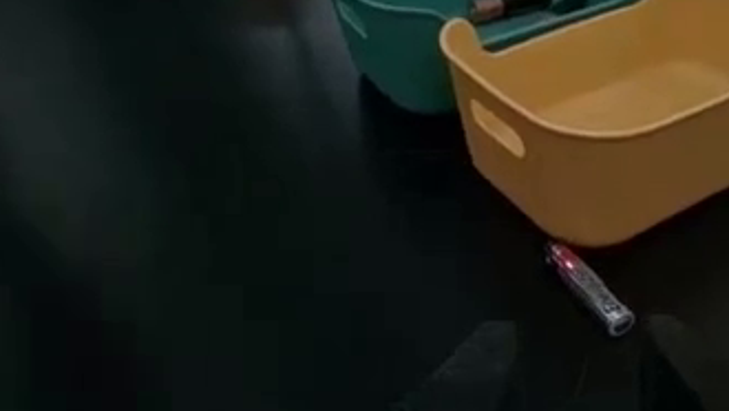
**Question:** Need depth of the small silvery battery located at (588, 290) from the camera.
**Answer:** Roughly 233 millimeters from the viewpoint.

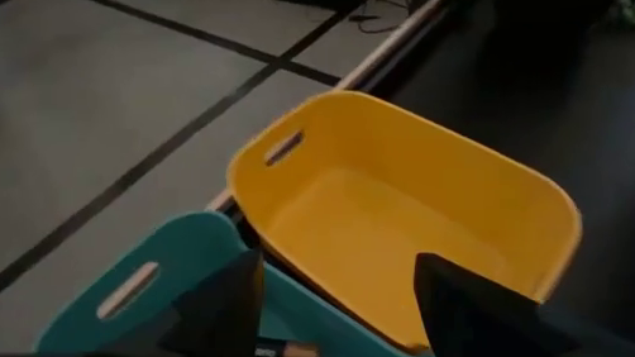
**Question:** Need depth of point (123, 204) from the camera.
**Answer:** Roughly 1393 millimeters from the viewpoint.

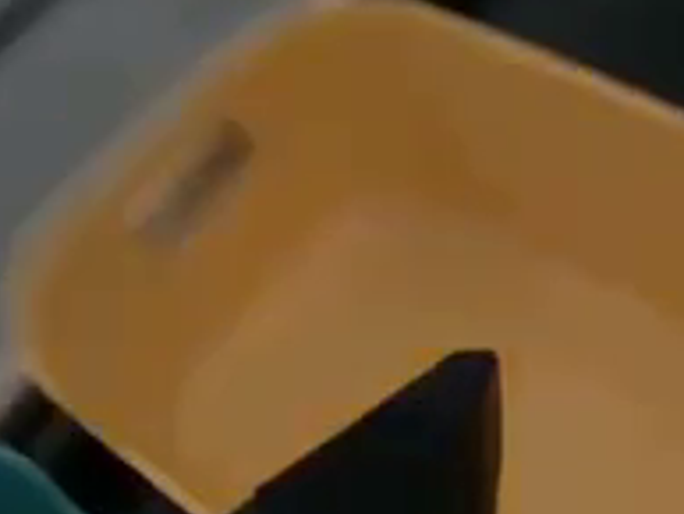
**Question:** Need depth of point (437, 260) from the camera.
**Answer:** Roughly 270 millimeters from the viewpoint.

